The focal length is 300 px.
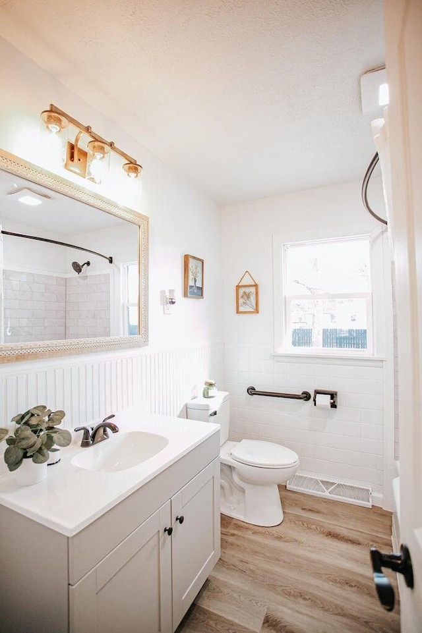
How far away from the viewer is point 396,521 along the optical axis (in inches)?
68.9

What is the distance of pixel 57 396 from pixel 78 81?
1.41 m

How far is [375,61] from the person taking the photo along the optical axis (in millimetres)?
1279

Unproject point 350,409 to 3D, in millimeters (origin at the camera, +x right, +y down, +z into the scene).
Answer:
(1103, 735, 2402)

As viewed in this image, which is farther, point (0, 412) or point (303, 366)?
point (303, 366)

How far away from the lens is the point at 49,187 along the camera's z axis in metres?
1.30

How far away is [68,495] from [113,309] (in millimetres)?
889

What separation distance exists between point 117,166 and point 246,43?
2.75 feet

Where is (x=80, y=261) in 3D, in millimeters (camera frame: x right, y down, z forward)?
(-620, -259, 1439)

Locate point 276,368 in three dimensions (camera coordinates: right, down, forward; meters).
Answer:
(0.58, 0.46, 2.68)

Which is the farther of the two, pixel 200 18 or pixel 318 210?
pixel 318 210

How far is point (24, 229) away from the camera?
122 cm

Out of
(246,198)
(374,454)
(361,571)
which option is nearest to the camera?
(361,571)

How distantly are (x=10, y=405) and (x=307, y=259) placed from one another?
2356 millimetres

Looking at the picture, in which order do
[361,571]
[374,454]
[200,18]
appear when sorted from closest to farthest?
[200,18] < [361,571] < [374,454]

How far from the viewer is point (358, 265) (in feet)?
8.12

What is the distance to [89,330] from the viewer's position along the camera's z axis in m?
1.47

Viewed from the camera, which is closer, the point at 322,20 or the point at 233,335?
the point at 322,20

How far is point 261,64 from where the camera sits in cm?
130

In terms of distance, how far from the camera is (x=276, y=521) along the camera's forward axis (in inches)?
79.4

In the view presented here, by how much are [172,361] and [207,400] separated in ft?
1.33

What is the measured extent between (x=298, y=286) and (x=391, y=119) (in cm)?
209

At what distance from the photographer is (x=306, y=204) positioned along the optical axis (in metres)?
2.60
